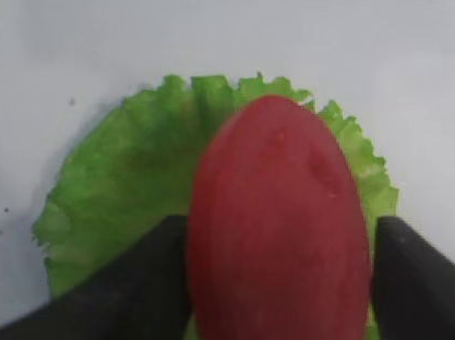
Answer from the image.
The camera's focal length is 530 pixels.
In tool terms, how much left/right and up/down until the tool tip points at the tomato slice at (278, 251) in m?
0.001 left and 0.005 up
